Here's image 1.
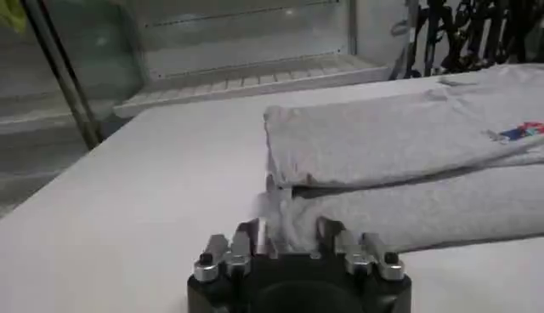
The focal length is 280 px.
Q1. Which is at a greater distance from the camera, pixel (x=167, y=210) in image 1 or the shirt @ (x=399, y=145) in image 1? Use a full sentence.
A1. Comparing pixel (x=167, y=210) in image 1 with the shirt @ (x=399, y=145) in image 1, the object at greater depth is the shirt @ (x=399, y=145) in image 1.

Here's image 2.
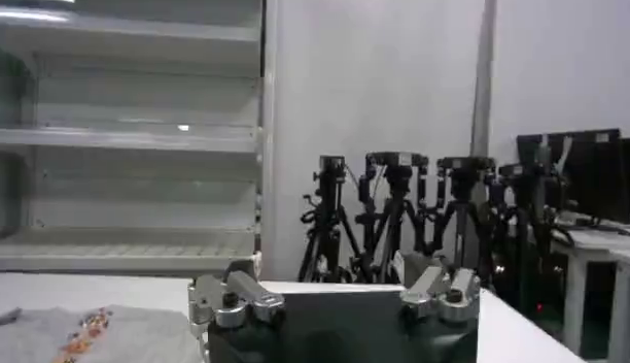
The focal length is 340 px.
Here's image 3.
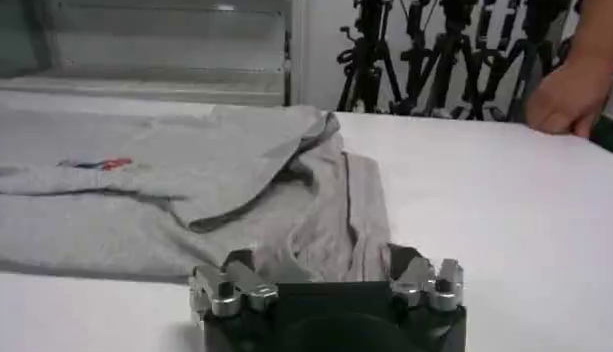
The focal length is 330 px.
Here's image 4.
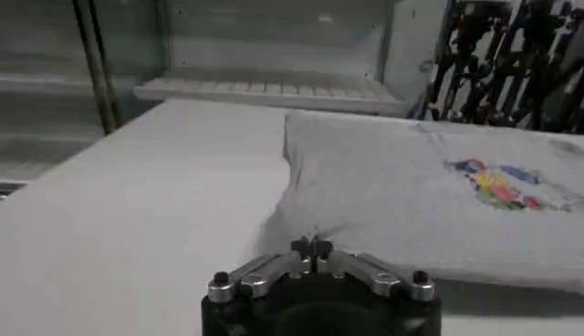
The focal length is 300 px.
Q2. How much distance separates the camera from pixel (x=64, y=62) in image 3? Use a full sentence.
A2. The range from the camera to pixel (x=64, y=62) in image 3 is 1.284 m.

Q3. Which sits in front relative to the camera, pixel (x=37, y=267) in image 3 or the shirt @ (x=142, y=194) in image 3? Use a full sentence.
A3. Depth-wise, of pixel (x=37, y=267) in image 3 and the shirt @ (x=142, y=194) in image 3, the nearer is pixel (x=37, y=267) in image 3.

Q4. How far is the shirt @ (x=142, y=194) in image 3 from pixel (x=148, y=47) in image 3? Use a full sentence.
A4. Measured point to point, the shirt @ (x=142, y=194) in image 3 and pixel (x=148, y=47) in image 3 are 1.197 m apart.

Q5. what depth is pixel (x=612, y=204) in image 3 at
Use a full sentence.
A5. Pixel (x=612, y=204) in image 3 sits 0.307 m from the camera.

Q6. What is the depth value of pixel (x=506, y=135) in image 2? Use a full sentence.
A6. The z-distance from the camera to pixel (x=506, y=135) in image 2 is 1.792 m.

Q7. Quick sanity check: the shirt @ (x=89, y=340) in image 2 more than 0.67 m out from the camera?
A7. No

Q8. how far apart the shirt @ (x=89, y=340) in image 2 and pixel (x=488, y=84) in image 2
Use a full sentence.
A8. Taking depth into account, the shirt @ (x=89, y=340) in image 2 and pixel (x=488, y=84) in image 2 are 1.926 m apart.

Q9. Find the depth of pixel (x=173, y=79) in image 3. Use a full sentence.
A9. From the look of it, pixel (x=173, y=79) in image 3 is 1.142 m from the camera.

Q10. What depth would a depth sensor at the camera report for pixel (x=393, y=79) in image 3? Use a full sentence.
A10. The distance from the camera to pixel (x=393, y=79) in image 3 is 1.089 m.

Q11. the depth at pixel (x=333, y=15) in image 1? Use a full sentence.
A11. Pixel (x=333, y=15) in image 1 lies at roughly 1.178 m from the camera.

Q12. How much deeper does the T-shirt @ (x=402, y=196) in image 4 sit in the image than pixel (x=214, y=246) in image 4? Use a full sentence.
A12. The depth of the T-shirt @ (x=402, y=196) in image 4 minus the depth of pixel (x=214, y=246) in image 4 comes out to 0.078 m.

